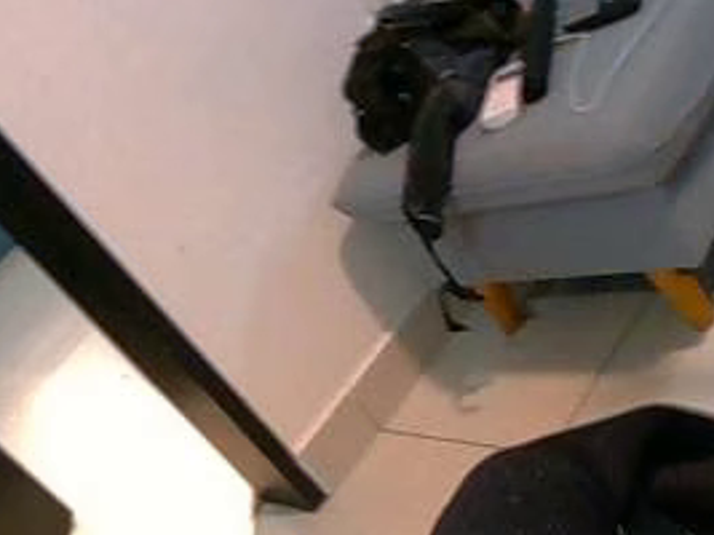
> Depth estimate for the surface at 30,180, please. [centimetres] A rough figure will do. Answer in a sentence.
The surface at 30,180 sits about 127 centimeters away.
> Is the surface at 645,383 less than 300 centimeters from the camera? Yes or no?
yes
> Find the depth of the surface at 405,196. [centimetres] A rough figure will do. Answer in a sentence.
It's roughly 129 centimeters from the lens.
